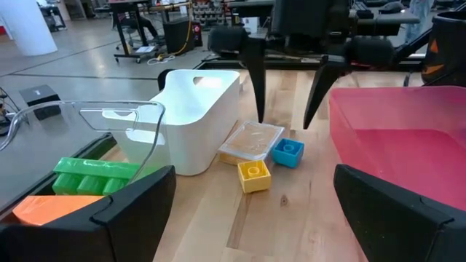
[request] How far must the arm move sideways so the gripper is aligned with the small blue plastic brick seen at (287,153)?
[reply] Right by 5.5 centimetres.
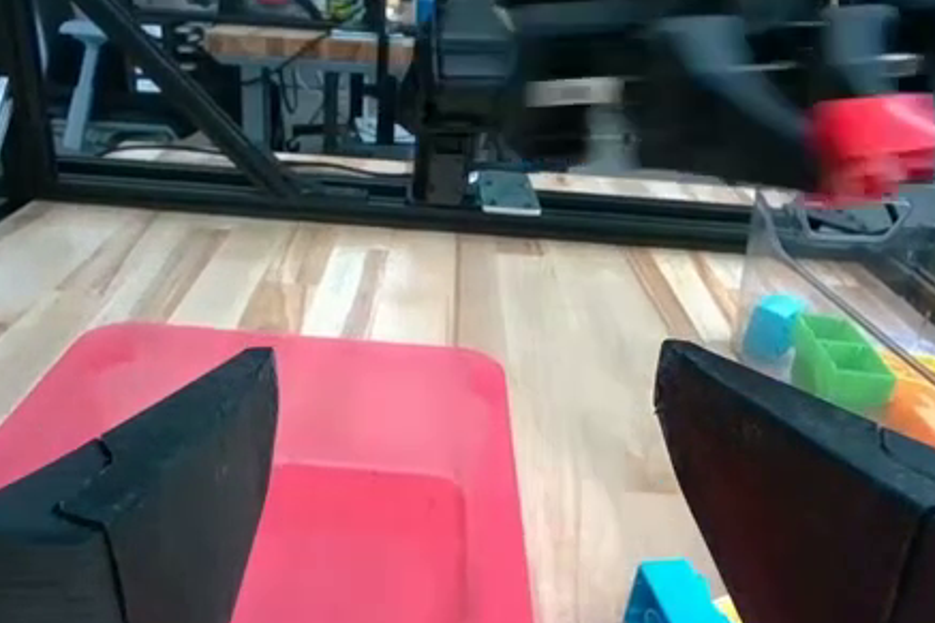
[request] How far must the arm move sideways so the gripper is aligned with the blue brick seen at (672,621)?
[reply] Right by 7.6 centimetres.
